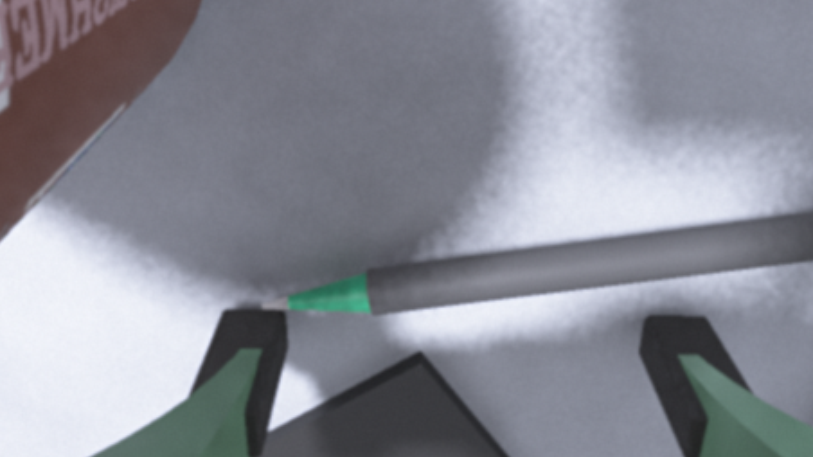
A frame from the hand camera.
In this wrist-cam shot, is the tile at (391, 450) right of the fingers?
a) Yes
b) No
b) No
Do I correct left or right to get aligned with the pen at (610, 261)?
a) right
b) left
a) right
